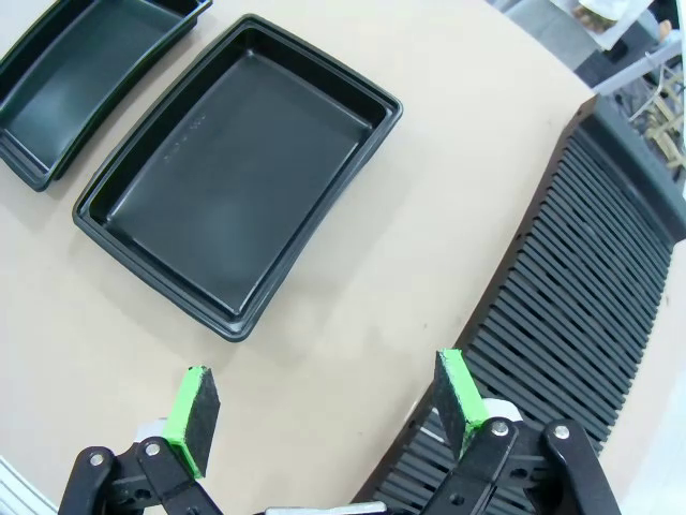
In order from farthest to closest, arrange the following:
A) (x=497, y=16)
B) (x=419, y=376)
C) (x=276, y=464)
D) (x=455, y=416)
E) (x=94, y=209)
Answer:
(x=497, y=16)
(x=419, y=376)
(x=276, y=464)
(x=94, y=209)
(x=455, y=416)

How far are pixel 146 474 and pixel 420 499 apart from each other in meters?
0.202

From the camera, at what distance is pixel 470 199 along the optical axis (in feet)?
0.917

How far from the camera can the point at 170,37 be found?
22.2cm

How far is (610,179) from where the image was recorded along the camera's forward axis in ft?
0.949

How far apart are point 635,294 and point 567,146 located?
0.147 meters

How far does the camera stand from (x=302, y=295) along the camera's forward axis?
24.7 cm

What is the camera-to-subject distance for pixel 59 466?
7.73 inches

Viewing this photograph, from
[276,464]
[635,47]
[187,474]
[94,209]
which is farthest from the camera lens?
[635,47]

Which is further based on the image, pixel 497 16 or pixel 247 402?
pixel 497 16

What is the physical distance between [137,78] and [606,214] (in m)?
0.394

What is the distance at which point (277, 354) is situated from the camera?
0.783ft

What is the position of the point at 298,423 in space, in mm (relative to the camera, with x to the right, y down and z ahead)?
(-29, 101, 235)

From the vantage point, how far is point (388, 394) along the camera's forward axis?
0.249 m

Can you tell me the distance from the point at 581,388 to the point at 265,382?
241 mm

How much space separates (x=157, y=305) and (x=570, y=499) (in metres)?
0.238

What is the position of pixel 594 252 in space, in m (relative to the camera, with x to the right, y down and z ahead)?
(0.208, -0.012, 0.276)

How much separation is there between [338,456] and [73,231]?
237mm

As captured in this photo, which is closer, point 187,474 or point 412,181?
point 187,474

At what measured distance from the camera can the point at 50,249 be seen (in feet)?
0.709

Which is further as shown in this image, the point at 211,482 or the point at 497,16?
the point at 497,16

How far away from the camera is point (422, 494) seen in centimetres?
22.3

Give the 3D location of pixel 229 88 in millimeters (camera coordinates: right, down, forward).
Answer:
(-83, -129, 252)
